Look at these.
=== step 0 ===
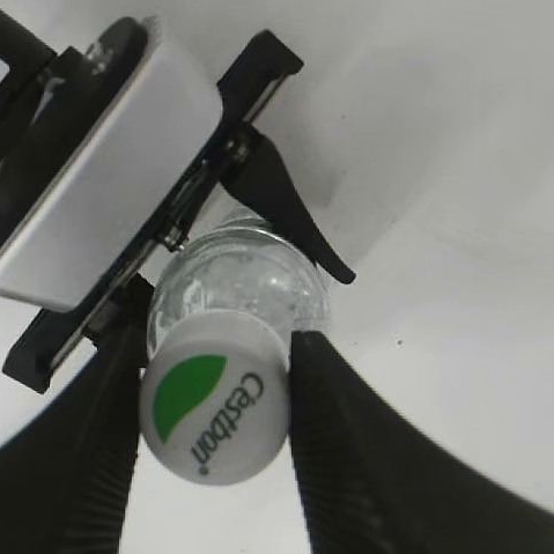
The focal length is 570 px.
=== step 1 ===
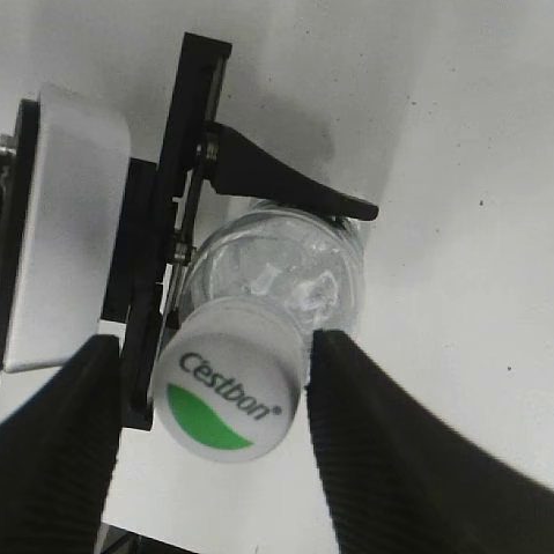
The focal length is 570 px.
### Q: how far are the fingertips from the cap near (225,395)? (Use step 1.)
0.8 cm

